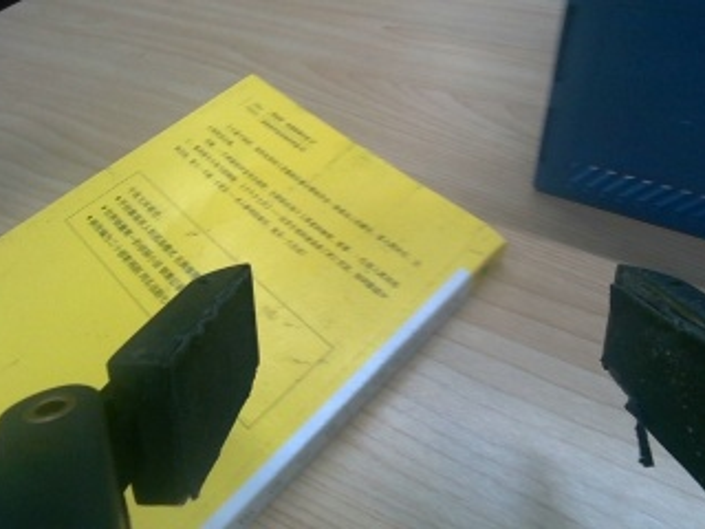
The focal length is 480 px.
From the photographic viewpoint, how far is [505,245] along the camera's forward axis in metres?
0.167

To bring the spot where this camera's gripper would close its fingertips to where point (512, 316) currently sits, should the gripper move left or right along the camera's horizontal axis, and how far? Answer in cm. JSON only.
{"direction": "right", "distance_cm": 3.8}

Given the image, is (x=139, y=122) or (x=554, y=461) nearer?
(x=554, y=461)

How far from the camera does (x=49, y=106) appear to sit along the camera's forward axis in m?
0.301

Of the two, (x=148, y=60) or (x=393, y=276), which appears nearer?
(x=393, y=276)

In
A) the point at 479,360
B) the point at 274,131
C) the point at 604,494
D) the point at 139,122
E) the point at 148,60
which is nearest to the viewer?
the point at 604,494

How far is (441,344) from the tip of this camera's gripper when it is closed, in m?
0.054

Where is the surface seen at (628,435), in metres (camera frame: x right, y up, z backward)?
(0.080, -0.049, -0.132)

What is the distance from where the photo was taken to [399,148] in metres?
0.225

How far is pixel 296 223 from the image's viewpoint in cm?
17.9

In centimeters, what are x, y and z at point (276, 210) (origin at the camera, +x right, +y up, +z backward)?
(-2.8, 2.0, -18.4)

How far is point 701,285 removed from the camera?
0.156m

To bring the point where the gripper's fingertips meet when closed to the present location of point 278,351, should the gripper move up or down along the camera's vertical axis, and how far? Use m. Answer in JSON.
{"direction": "down", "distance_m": 0.020}

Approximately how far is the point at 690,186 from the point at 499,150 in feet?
0.265

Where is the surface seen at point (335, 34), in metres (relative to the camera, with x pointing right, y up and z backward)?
(-0.010, 0.146, -0.305)

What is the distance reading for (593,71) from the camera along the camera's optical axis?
146mm

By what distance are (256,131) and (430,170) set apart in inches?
3.07

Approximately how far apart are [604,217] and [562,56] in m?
0.066

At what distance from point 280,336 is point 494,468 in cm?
7.5

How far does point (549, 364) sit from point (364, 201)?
0.087 meters

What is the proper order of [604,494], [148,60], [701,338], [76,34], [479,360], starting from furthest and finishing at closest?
[76,34]
[148,60]
[479,360]
[604,494]
[701,338]

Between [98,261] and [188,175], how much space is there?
0.047 m

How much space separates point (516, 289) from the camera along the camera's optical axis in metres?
0.168

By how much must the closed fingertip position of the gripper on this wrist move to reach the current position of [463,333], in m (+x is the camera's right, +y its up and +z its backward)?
(0.020, -0.017, -0.049)

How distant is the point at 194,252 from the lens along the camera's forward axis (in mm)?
177

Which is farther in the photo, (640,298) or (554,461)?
(554,461)

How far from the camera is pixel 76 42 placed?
353mm
